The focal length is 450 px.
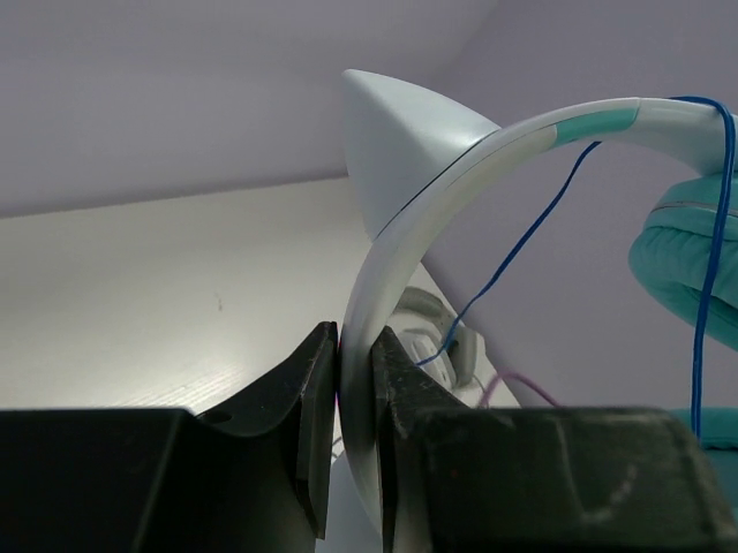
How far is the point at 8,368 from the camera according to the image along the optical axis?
0.451m

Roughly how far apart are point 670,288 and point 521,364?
0.767 m

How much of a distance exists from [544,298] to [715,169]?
71.4 cm

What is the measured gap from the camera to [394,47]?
686 mm

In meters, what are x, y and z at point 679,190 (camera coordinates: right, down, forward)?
(0.092, -0.028, 0.133)

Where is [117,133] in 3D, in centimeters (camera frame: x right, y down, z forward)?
(-30.2, -17.7, 52.8)

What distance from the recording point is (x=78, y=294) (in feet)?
1.731

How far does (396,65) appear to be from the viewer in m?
0.725

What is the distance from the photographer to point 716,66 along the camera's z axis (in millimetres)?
575

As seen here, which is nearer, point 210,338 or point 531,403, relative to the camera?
point 210,338

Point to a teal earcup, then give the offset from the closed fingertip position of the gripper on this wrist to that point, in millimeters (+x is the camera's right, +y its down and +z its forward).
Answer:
(686, 271), offset (100, -20, -16)

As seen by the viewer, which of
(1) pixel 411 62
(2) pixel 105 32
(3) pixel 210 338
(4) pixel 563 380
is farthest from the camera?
(4) pixel 563 380

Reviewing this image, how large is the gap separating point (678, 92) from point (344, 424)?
711mm

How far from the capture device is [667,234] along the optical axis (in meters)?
0.136

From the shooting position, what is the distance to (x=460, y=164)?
116 millimetres

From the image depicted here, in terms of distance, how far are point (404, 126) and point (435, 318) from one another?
0.737m

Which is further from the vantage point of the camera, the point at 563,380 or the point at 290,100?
the point at 563,380

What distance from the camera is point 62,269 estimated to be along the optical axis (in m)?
0.533
